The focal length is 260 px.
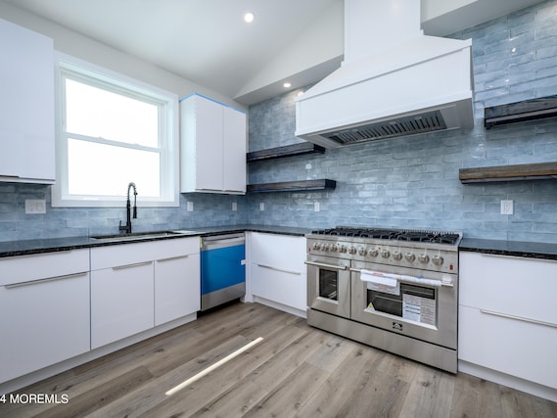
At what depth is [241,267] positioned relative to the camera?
10.4ft

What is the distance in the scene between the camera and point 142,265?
2298mm

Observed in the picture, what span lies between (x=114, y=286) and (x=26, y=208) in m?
0.93

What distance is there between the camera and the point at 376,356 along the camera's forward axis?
2.07 meters

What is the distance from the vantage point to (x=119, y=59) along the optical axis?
107 inches

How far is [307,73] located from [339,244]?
208 centimetres

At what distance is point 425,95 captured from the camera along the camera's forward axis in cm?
183

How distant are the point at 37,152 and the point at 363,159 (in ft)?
9.38

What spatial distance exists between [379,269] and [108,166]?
282 centimetres

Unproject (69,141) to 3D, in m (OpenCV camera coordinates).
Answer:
(-1.92, -0.62, 2.46)

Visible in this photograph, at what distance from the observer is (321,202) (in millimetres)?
3276

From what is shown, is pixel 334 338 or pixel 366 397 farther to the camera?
pixel 334 338

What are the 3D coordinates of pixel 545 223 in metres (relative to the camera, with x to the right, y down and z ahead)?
(2.02, 0.11, 1.94)

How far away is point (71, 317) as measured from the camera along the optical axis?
6.23ft

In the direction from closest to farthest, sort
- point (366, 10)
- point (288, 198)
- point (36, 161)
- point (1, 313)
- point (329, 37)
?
point (1, 313) → point (36, 161) → point (366, 10) → point (329, 37) → point (288, 198)

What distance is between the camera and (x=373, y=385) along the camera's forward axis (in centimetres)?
174

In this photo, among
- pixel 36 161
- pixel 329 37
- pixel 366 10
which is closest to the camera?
pixel 36 161

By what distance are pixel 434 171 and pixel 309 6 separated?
2.14 meters

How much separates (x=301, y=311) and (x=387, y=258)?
1179 millimetres

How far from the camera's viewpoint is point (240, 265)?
10.4ft

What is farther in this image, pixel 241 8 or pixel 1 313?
pixel 241 8

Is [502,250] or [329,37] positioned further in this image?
[329,37]

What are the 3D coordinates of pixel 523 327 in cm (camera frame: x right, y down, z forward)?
(153, 74, 161)
